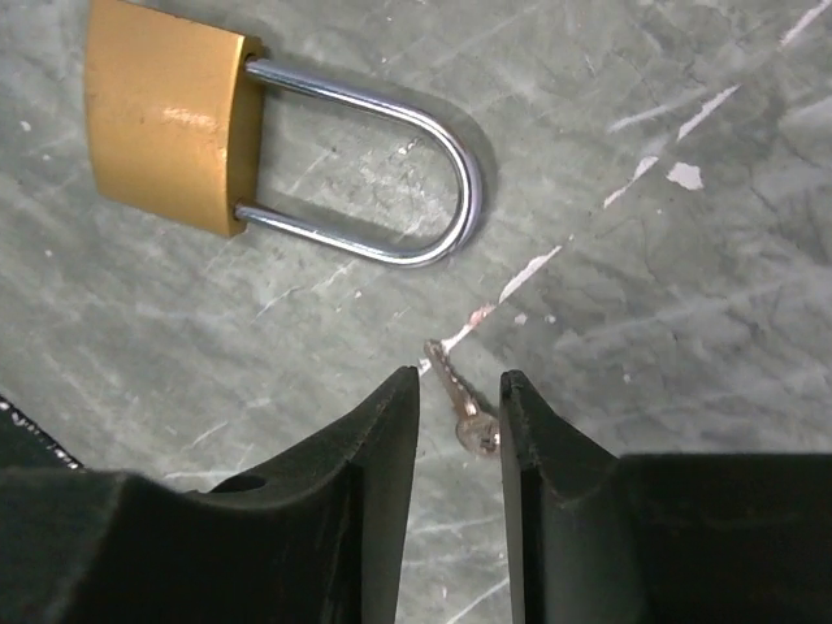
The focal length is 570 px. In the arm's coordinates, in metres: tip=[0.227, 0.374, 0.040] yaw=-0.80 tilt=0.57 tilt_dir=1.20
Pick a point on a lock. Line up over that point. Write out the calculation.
Lock: pixel (178, 74)
Where the gripper would land: (487, 339)
Gap right in the picture: about -0.080 m
Gap up in the picture: about 0.076 m
Picture right, in the arm's axes = (cos(yaw), sin(yaw)) = (cos(-0.80), sin(-0.80)) = (0.697, -0.717)
Picture up, in the arm's axes = (-sin(yaw), cos(yaw)) = (0.717, 0.697)
Move = gap right * picture right + gap up * picture up = -0.080 * (0.697, -0.717) + 0.076 * (0.717, 0.697) = (-0.001, 0.110) m
Target = tip + move = (0.227, 0.374) + (-0.001, 0.110) = (0.226, 0.484) m
Distance to move = sqrt((-0.001)^2 + 0.110^2) = 0.110 m
Already lined up (within 0.02 m)? 0.110 >= 0.02, so no
